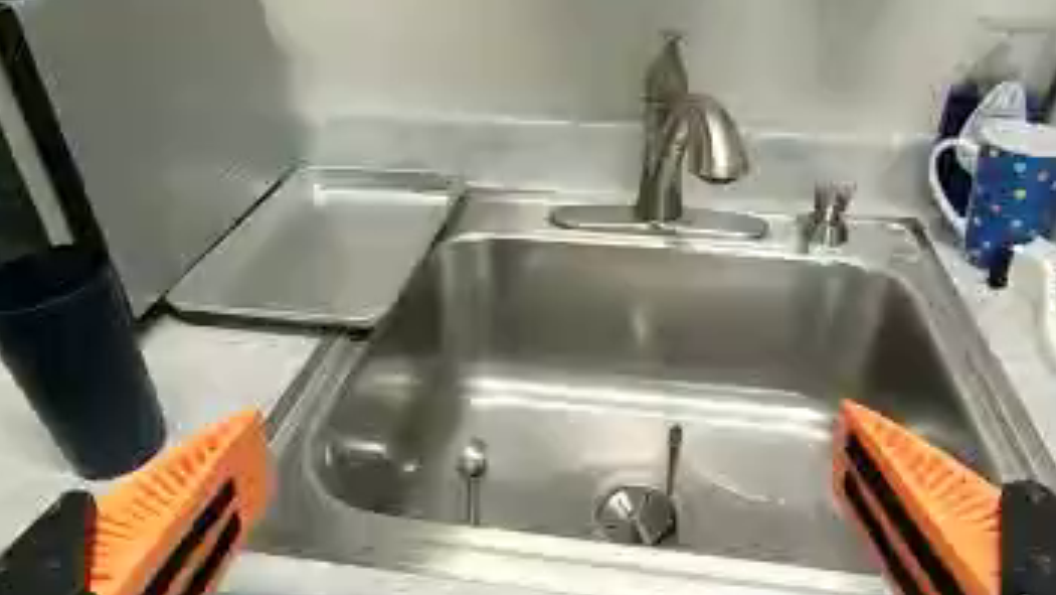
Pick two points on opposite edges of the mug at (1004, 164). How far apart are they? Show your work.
Real size ≈ 13.0 cm
Endpoints: (984, 123), (1040, 236)
Apparent size = √((1040 − 984)² + (236 − 123)²) = 126 px
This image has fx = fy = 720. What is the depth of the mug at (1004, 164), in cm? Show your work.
Depth = focal length × real size ÷ apparent size = 720 × 13.0 ÷ 126 = 74.3 cm
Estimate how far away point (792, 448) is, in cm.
82.8
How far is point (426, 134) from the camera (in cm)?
93.5
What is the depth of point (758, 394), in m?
0.868
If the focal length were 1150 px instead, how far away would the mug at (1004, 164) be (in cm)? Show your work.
Depth = focal length × real size ÷ apparent size = 1150 × 13.0 ÷ 126 = 118.7 cm
